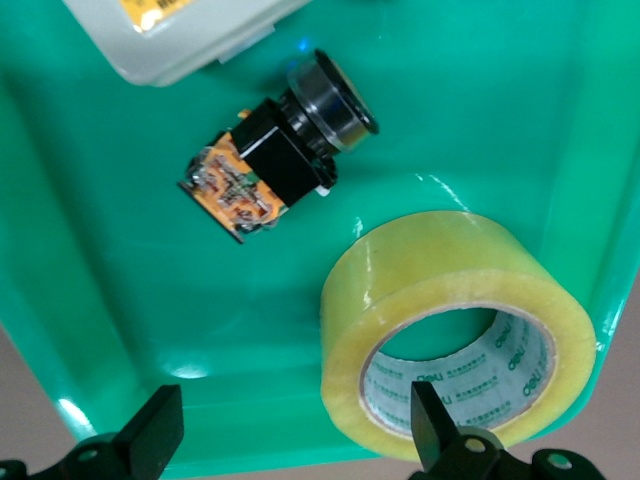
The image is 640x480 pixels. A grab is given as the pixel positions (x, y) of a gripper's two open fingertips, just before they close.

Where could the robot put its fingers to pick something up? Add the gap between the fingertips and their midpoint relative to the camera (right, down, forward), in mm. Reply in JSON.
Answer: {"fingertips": [[226, 80], [330, 203]], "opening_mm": 60, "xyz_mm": [-15, -37, 146]}

